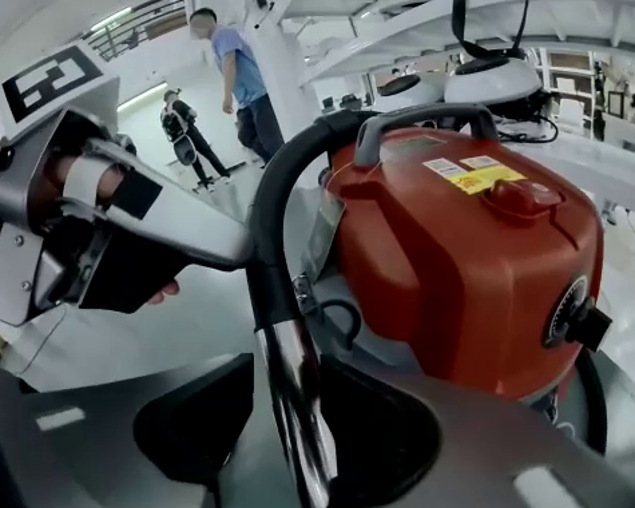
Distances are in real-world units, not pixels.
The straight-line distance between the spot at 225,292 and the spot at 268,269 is 71.2 cm.
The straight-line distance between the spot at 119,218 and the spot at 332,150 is 22.7 cm.
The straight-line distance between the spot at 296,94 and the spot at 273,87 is 15.7 cm.
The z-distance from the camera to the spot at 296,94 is 106.0 cm.
